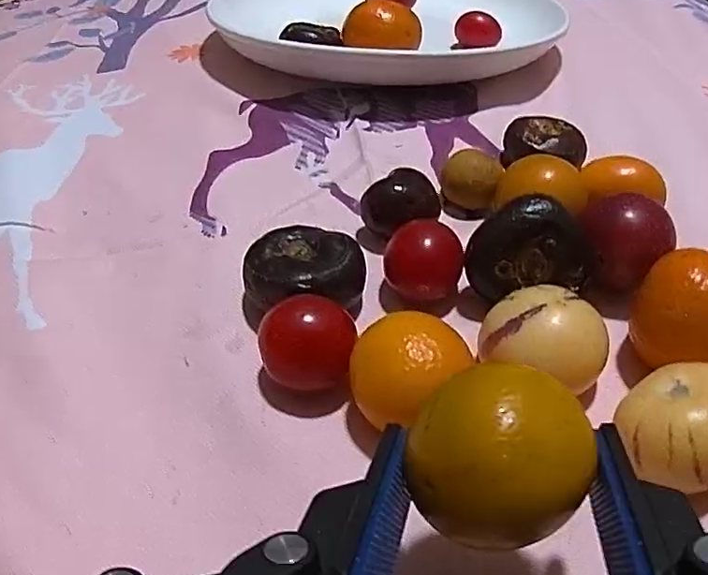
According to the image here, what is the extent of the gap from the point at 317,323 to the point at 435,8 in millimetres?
365

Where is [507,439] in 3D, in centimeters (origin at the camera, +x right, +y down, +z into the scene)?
(2.5, 2.6, 9.3)

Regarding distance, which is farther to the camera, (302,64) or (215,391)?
(302,64)

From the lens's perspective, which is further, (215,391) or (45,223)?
(45,223)

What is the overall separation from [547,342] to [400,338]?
1.65 inches

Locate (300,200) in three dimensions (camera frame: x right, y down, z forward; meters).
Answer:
(-0.025, -0.038, 0.255)

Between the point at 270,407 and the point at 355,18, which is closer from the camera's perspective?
the point at 270,407

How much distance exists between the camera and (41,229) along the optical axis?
0.243 metres

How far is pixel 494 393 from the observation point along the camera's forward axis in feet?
0.326

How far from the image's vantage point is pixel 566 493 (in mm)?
92

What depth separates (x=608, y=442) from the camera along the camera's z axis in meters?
0.101

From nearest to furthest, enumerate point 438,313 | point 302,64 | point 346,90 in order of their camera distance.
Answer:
1. point 438,313
2. point 302,64
3. point 346,90

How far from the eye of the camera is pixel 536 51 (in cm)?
30.9

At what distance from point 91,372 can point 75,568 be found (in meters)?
0.070

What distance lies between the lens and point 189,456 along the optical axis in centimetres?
16.4

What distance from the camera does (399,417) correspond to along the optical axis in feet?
0.490

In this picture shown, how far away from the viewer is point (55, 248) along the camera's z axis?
233 millimetres

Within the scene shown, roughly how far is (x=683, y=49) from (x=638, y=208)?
32.3 centimetres

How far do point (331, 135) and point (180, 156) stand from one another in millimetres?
80

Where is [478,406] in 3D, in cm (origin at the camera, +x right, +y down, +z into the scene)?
(2.1, 2.1, 9.8)

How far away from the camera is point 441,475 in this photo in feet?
0.315

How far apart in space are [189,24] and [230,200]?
254 mm

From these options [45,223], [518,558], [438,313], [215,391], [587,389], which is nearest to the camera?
[518,558]
